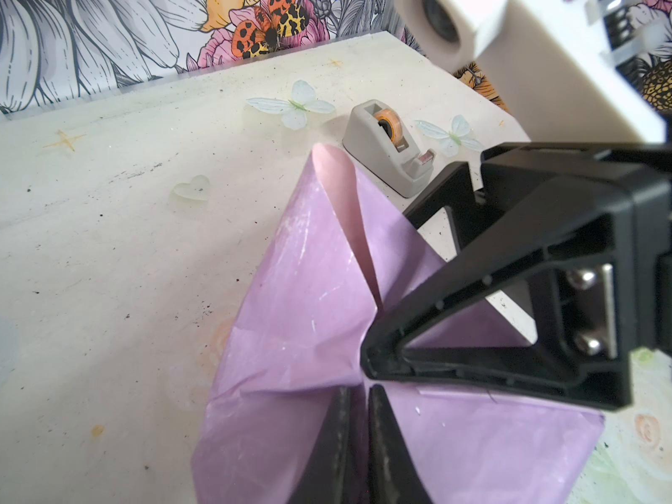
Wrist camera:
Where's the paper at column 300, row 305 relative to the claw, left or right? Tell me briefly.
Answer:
Left!
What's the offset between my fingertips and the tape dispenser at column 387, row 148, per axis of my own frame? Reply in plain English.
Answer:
0.035 m right, 0.031 m up and 0.281 m forward in the gripper frame.
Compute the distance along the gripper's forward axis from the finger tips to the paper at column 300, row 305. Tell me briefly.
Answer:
Something like 0.022 m.
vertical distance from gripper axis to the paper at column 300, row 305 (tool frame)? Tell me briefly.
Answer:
About 0.022 m up.
